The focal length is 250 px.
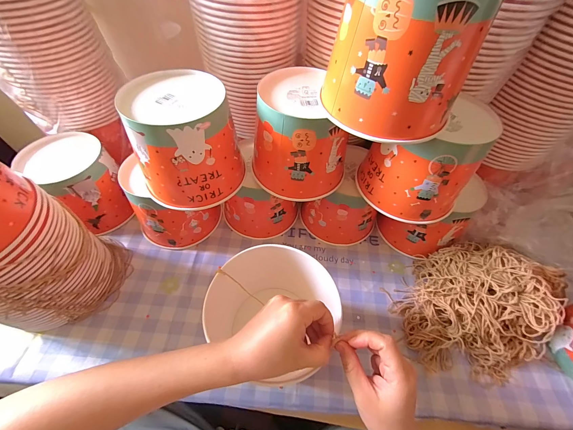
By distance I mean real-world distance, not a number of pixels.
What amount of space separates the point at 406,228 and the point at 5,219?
56.6cm

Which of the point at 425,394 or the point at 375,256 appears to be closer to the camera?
the point at 425,394

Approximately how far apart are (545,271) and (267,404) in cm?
49.6

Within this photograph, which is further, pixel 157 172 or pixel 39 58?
pixel 39 58

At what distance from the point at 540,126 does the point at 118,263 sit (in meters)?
0.74

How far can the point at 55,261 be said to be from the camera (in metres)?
0.34

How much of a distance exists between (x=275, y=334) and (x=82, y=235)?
353 millimetres

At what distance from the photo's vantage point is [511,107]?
0.40 metres

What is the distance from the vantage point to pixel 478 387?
0.38 metres

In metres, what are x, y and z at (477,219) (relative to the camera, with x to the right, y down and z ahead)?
(0.340, 0.007, 0.451)

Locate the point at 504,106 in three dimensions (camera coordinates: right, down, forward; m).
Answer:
(0.350, -0.174, 0.407)

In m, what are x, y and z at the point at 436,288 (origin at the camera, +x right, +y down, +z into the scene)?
(0.249, 0.121, 0.420)

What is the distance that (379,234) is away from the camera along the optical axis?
0.53 meters

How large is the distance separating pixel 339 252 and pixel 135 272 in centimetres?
38.3

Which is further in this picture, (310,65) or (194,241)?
(194,241)

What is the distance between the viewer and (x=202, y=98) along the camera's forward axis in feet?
1.08

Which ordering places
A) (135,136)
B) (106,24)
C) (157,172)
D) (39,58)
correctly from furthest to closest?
(106,24), (39,58), (157,172), (135,136)

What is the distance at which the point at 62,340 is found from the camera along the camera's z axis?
1.281 feet

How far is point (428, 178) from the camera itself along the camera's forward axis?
0.33 meters

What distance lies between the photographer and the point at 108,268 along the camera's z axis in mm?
444

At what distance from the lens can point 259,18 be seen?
1.101 feet

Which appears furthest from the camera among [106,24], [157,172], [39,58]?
[106,24]

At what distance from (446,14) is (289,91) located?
0.658ft
